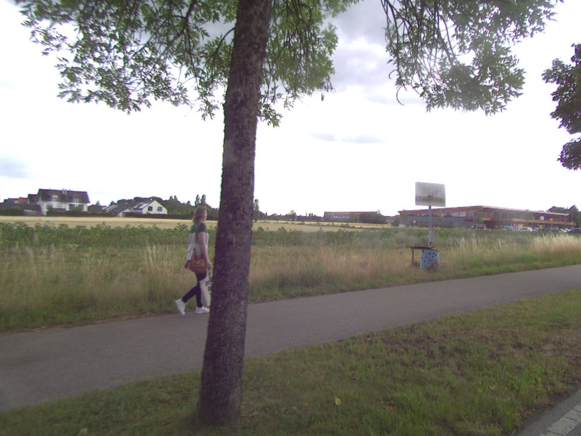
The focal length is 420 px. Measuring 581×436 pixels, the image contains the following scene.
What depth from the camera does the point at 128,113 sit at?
18.4 ft

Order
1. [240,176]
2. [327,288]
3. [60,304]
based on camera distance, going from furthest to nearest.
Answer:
[327,288], [60,304], [240,176]

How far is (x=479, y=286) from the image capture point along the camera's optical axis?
32.8 feet

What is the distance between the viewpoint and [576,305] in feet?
23.8

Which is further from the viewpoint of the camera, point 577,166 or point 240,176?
point 577,166

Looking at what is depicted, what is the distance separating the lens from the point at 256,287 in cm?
862

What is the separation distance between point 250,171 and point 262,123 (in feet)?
1.16

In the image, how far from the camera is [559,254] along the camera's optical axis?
17228mm

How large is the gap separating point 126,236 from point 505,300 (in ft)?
84.8

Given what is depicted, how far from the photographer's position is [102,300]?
7092 millimetres

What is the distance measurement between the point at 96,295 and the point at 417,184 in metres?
9.21

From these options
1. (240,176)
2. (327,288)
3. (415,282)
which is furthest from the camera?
(415,282)

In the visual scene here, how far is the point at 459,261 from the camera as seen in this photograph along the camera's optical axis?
13232 mm

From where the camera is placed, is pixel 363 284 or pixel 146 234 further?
pixel 146 234

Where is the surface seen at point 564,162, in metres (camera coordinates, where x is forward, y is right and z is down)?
(10.86, 7.34, -1.43)

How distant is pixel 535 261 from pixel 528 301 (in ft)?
28.2

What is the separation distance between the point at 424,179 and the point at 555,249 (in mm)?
9005

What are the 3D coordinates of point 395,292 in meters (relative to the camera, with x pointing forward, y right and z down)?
(9.00, 2.30, 1.58)

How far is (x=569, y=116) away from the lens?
10055 millimetres

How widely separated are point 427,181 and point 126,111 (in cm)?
949

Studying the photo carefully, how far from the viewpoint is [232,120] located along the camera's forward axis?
9.32 ft

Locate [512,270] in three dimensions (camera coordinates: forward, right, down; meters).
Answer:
(13.66, 7.48, 1.68)

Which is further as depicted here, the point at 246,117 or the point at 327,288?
the point at 327,288
